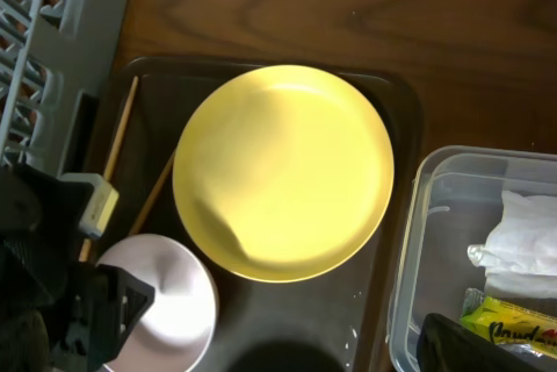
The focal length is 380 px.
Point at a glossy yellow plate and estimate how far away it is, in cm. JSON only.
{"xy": [283, 179], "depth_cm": 33.4}
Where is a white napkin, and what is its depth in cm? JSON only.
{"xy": [539, 256], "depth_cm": 25.3}
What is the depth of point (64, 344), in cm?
23.1
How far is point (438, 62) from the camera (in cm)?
31.4
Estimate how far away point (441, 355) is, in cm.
8.5
